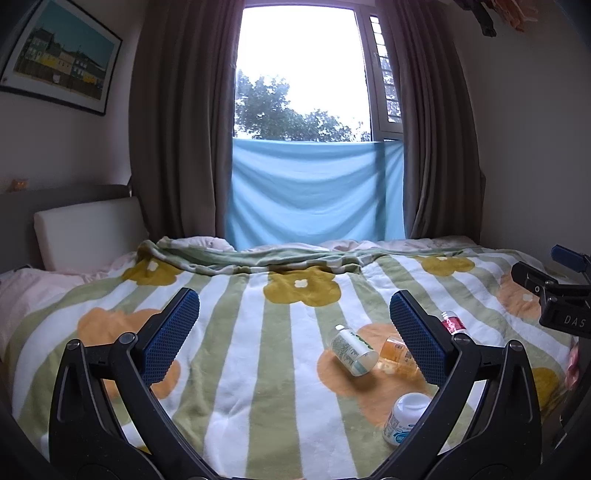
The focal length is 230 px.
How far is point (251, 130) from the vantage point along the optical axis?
1253 millimetres

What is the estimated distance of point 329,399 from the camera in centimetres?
31.1

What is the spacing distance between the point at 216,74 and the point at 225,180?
25.61 inches

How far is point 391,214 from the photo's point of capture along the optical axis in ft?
4.354

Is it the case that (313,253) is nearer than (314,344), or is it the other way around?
(314,344)

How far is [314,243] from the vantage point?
127.5cm

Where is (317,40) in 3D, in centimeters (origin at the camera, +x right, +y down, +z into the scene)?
(16.0, -140.6, 122.5)

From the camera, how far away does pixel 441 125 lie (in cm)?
109.5

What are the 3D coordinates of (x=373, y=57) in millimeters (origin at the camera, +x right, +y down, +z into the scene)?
(584, -1294, 1241)

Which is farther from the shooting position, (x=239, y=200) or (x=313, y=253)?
(x=239, y=200)

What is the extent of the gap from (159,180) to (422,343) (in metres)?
1.233

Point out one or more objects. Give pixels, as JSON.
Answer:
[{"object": "white cup", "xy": [404, 415]}]

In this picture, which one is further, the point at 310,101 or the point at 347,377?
the point at 310,101

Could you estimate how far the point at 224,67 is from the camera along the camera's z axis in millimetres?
1009

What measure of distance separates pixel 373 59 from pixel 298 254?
59.76 inches

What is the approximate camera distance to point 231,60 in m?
1.026

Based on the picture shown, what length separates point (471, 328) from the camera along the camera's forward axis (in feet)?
1.417

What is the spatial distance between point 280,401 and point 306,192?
106.7cm
